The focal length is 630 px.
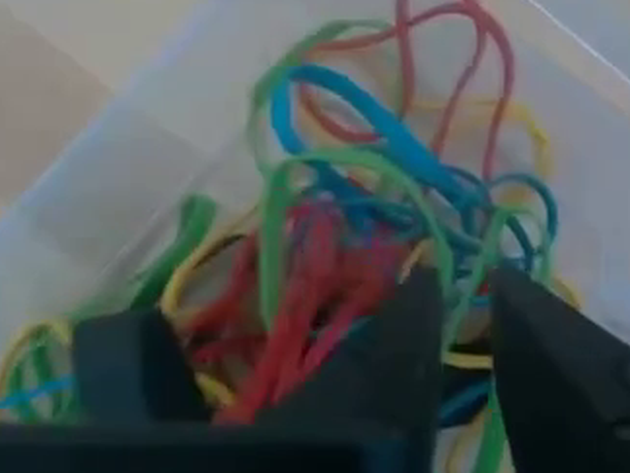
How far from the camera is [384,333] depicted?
0.077 metres

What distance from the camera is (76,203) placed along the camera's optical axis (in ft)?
0.680

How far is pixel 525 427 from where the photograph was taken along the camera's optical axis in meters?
0.085

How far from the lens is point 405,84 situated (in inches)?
7.81

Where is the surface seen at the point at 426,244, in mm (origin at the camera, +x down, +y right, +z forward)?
(2, 30, 165)

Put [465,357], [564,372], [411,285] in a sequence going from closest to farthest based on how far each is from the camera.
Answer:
[564,372], [411,285], [465,357]

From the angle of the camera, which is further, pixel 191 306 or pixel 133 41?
pixel 133 41

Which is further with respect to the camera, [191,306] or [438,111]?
[438,111]

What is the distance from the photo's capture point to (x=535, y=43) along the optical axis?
7.68 inches

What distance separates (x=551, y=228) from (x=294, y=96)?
0.089m

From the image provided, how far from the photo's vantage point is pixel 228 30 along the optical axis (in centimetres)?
20.6

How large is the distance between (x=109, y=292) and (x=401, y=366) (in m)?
0.153

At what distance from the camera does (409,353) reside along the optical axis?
72 millimetres

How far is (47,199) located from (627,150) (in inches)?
7.18

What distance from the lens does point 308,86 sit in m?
0.195

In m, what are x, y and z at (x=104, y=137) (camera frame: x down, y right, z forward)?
(-0.031, -0.065, 0.208)

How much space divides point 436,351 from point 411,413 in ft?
0.053

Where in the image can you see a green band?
(479, 267)
